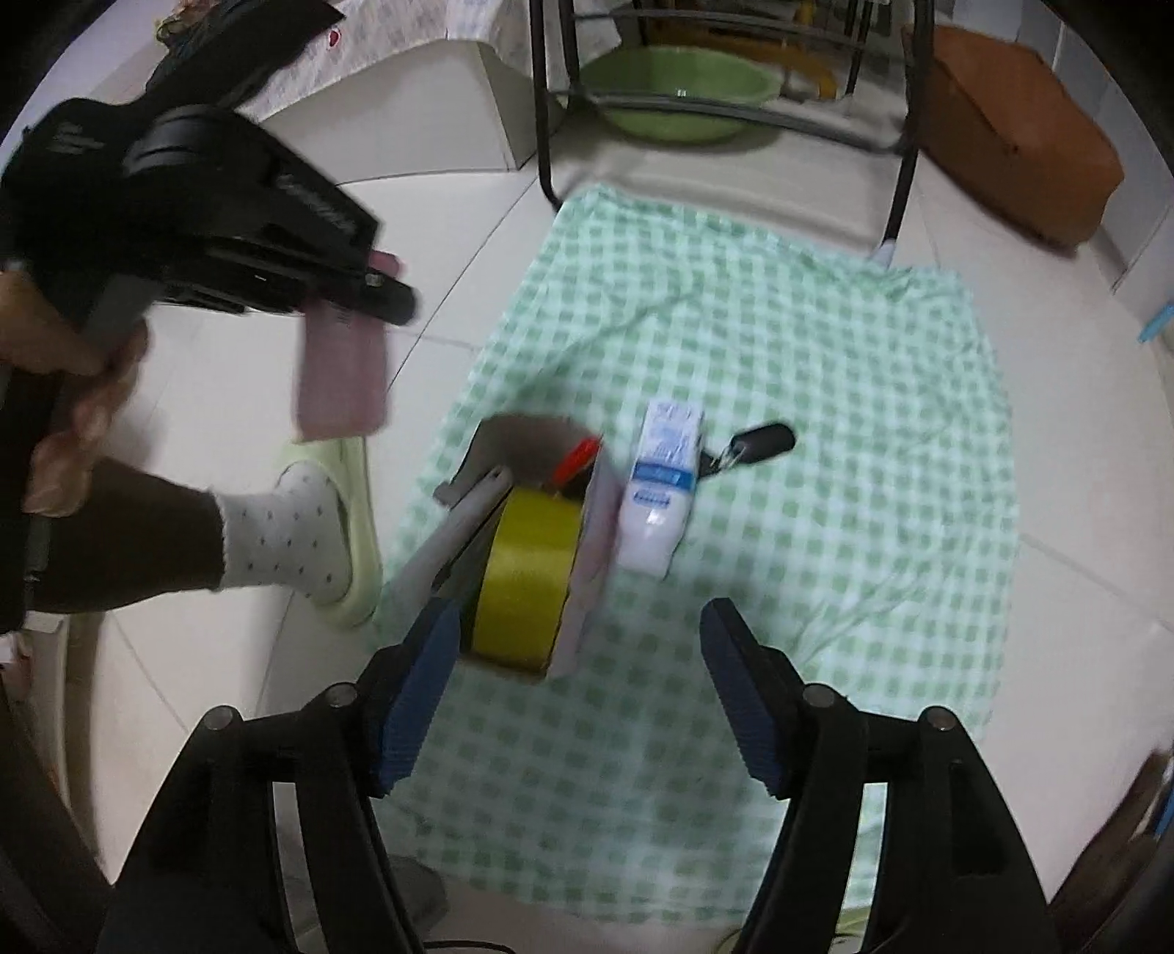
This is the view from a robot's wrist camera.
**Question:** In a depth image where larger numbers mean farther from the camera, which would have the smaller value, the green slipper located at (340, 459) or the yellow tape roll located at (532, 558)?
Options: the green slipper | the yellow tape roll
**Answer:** the yellow tape roll

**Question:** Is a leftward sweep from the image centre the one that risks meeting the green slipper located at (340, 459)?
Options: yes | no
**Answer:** yes

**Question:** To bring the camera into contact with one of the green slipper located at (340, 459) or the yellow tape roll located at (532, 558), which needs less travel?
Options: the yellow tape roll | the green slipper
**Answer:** the yellow tape roll

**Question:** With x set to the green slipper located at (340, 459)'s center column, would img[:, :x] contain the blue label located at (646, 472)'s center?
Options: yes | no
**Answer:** no

